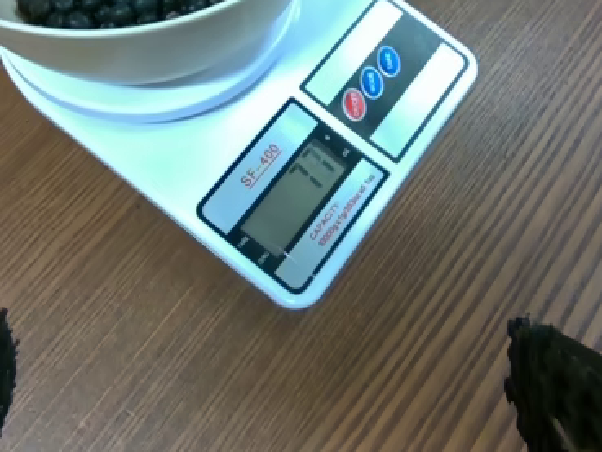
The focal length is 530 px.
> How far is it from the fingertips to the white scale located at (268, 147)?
About 140 millimeters
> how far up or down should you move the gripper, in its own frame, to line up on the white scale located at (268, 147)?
Down: 24 millimeters
